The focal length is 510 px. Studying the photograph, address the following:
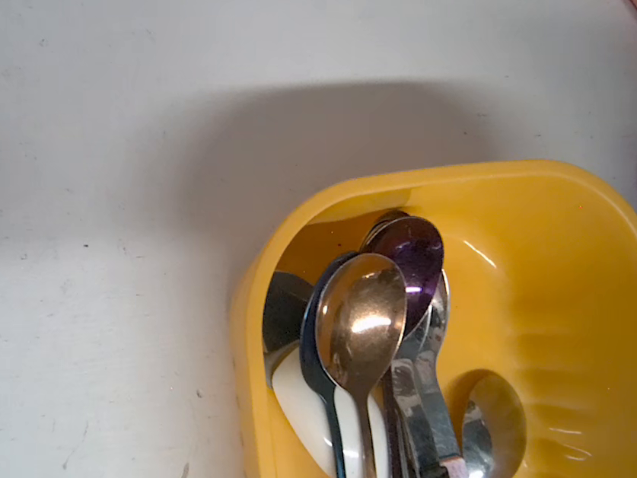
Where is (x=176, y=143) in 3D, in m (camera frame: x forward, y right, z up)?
(0.223, -0.064, 0.040)

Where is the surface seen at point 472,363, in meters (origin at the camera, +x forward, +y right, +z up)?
(0.272, 0.069, -0.057)

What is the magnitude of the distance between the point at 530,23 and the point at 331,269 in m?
0.184

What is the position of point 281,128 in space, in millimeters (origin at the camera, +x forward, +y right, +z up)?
(245, -19, 48)

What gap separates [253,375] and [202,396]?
0.220 ft

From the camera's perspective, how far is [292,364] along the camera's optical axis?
0.708 ft

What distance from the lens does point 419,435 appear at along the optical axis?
0.233m

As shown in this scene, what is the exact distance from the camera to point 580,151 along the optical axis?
314 mm

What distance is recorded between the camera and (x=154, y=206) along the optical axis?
21.6 cm

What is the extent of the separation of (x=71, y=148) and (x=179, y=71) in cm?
5.9

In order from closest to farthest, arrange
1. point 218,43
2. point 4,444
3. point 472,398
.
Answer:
point 4,444 → point 218,43 → point 472,398

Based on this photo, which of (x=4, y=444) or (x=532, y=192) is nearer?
(x=4, y=444)

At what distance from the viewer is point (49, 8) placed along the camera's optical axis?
205 mm

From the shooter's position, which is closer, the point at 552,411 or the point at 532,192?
the point at 532,192

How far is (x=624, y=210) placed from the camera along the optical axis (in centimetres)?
22.5

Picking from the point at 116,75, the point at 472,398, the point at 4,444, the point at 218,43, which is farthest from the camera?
the point at 472,398

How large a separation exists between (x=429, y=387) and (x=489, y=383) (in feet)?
0.131

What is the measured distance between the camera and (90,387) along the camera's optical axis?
196mm

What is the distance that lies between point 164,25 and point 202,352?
13.9 centimetres

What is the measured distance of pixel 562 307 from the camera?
10.30 inches

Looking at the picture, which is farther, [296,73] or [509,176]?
[296,73]

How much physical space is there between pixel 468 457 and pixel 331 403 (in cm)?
7.7

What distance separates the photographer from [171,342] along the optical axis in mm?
213
